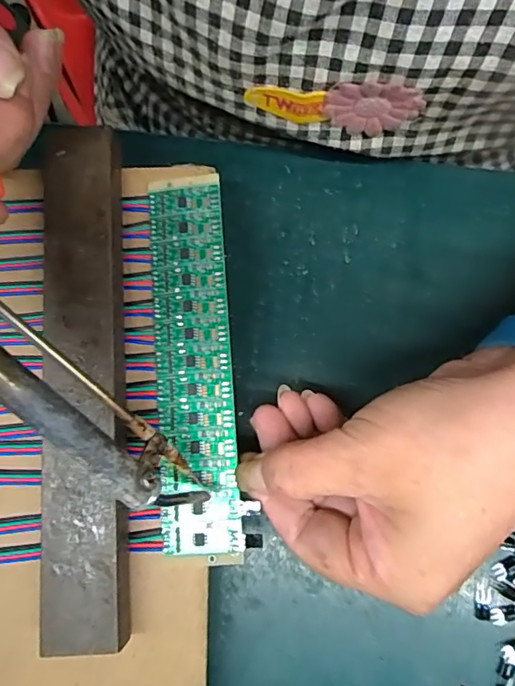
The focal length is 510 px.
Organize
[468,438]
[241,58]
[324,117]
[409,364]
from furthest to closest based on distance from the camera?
[409,364] → [324,117] → [241,58] → [468,438]

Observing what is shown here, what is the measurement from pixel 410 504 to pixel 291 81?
0.547 feet

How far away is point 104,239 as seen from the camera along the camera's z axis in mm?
213

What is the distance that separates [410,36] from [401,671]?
0.849ft

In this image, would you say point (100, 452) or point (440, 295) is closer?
point (100, 452)

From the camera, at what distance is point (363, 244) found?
0.263 m

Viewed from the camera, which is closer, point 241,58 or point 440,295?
point 241,58

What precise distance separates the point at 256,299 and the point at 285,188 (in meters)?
0.063

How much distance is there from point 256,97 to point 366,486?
164mm

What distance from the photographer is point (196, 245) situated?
0.225 m

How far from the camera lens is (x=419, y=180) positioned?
26.8cm

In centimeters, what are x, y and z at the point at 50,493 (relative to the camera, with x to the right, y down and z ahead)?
(-8.0, 5.8, 19.6)

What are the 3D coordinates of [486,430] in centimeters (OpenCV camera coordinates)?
(7.0, 2.7, 15.5)

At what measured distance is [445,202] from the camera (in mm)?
266

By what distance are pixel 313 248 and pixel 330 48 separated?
0.095m

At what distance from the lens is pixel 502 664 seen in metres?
0.225

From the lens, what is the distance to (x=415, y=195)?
0.266 meters

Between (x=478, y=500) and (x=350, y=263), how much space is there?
13.9 centimetres

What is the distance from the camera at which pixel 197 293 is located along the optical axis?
0.222 m

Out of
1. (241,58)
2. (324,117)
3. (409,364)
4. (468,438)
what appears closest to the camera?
(468,438)

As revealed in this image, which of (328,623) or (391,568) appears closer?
(391,568)

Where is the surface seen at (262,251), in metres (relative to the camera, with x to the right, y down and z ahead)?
(0.003, -0.047, 0.264)

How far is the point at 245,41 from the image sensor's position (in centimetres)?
19.1
